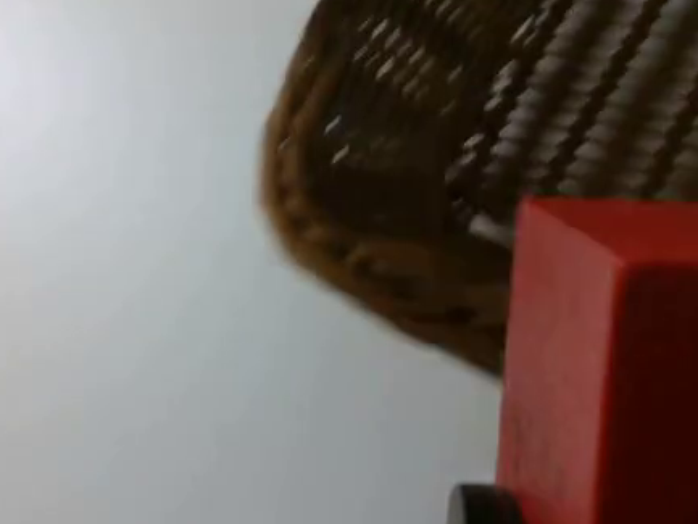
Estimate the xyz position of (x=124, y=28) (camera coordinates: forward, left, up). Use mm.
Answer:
(410, 92, 96)

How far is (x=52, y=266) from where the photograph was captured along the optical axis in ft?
1.247

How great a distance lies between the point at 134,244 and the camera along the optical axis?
0.378 metres

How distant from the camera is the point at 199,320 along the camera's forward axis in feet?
1.193

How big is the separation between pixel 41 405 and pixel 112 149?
0.105 m

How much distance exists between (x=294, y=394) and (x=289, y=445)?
18 millimetres

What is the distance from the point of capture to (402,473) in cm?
33.5

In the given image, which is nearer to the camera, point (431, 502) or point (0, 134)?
point (431, 502)

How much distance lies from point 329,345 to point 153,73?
0.137 m

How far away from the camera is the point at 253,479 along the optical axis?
34.3cm

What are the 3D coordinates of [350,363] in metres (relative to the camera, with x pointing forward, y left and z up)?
(0.350, -0.001, -0.036)

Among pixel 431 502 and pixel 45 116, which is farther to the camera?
pixel 45 116

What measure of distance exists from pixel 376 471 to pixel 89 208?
15.3cm

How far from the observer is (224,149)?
0.385 metres

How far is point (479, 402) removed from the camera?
1.112 ft

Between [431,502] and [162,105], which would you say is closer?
[431,502]

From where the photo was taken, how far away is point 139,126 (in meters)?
0.394

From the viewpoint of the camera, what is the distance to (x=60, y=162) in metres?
0.395

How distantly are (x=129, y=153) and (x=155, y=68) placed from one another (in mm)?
38

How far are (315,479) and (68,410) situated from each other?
0.315 ft

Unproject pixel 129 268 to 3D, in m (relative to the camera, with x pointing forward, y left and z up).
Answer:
(0.375, 0.084, -0.002)
